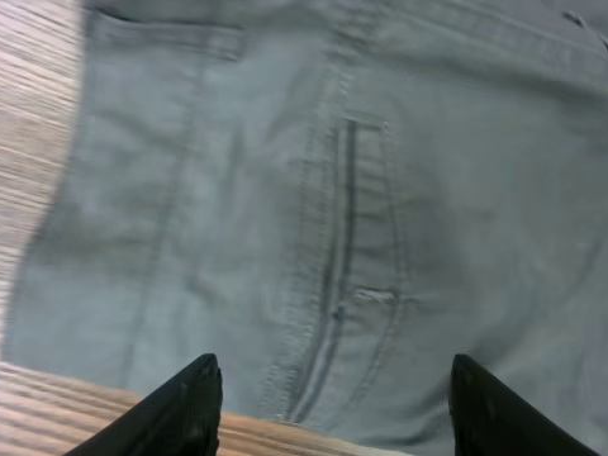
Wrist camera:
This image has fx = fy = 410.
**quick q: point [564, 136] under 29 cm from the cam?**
Yes

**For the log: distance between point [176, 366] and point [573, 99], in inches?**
Estimated: 8.9 in.

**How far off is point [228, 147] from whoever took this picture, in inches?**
Estimated at 6.8 in.

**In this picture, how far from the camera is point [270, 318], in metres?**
Roughly 0.187 m from the viewpoint.

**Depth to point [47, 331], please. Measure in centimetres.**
It's 17.4 cm away.

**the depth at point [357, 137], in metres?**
That's 0.180 m.

